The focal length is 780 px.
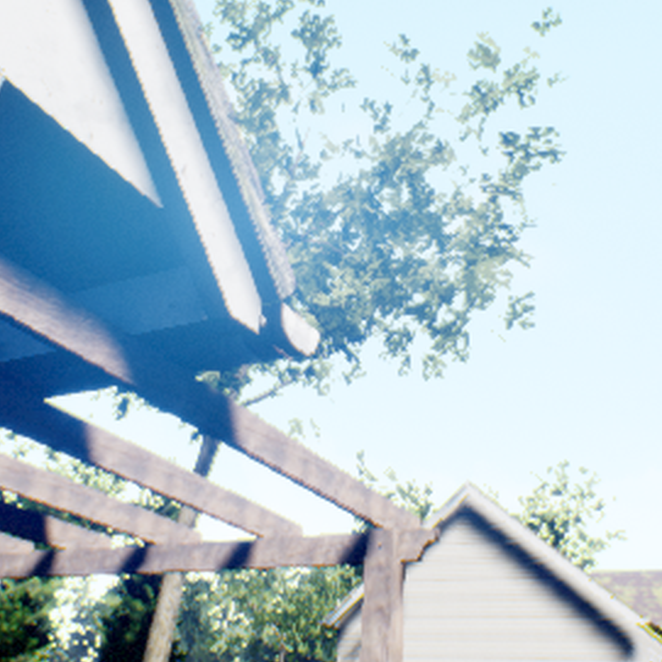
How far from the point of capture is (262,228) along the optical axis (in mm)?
2815

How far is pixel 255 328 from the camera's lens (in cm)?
284

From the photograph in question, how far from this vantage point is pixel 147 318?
116 inches

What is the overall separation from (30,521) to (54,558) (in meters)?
0.40

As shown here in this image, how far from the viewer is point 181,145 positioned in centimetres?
261

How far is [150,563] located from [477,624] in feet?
77.7

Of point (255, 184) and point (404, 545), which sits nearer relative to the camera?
point (255, 184)

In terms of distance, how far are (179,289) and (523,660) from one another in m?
25.6

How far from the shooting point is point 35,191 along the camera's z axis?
261 centimetres

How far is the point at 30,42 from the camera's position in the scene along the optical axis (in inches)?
87.1

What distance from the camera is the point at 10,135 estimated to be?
7.71 ft

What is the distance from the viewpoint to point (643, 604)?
36.1 meters

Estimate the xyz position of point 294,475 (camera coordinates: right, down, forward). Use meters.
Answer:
(-0.16, 0.62, 3.66)

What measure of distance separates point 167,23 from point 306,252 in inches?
993

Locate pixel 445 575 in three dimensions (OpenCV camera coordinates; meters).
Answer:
(3.96, 8.12, 27.86)

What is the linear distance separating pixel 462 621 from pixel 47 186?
87.9 ft

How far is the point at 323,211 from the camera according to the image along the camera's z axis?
71.9ft

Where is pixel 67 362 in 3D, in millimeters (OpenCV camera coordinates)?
(-1064, 102, 3237)

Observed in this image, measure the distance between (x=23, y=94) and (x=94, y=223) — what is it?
2.12ft
